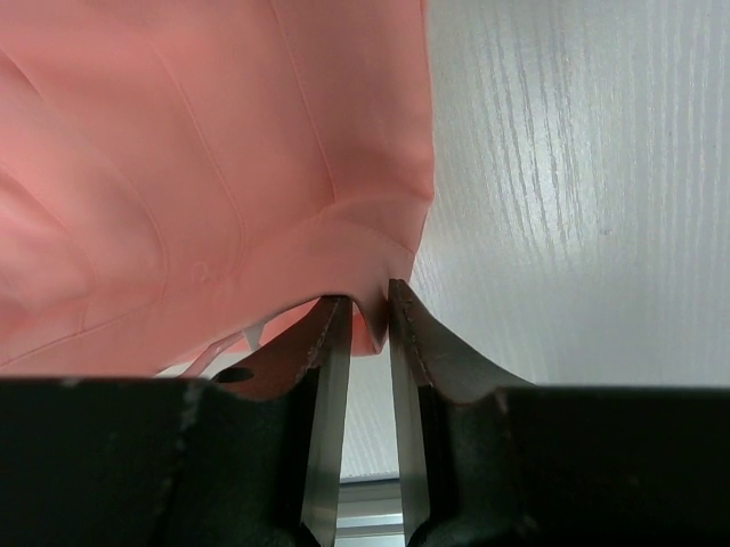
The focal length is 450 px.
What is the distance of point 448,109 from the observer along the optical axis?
6.49 inches

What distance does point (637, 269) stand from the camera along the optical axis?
0.180 m

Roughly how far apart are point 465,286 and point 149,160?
15.2 centimetres

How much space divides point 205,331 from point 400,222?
0.110 meters

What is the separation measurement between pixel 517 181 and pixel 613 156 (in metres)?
0.035

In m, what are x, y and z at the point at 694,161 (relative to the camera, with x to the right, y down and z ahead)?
(0.118, -0.042, 0.161)

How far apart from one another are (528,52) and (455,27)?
0.027 m

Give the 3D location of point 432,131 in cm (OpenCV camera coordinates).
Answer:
(2.4, -5.4, 16.8)

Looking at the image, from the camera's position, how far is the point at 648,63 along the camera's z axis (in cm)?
15.1

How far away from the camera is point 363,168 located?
0.183 metres

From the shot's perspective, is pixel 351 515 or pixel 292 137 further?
pixel 351 515

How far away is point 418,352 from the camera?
0.290ft

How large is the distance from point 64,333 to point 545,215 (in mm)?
250

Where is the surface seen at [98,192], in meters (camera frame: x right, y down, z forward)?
(-0.129, -0.040, 0.210)

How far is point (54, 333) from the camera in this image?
240 millimetres

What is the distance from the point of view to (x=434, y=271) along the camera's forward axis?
19.2cm

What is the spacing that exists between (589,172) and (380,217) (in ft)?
0.266

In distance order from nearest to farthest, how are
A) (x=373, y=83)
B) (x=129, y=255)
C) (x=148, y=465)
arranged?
(x=148, y=465) < (x=373, y=83) < (x=129, y=255)

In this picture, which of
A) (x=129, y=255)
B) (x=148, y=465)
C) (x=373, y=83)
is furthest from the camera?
(x=129, y=255)

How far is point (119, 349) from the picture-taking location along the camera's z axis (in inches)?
9.25

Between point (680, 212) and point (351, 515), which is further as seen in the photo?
point (351, 515)

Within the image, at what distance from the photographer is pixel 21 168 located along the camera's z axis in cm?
20.7
